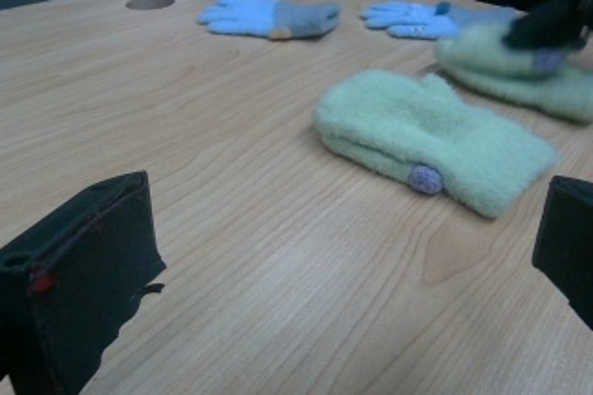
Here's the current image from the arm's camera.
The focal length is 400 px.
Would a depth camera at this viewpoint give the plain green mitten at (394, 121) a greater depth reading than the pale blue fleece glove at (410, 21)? no
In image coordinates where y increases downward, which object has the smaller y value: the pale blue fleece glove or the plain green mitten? the pale blue fleece glove
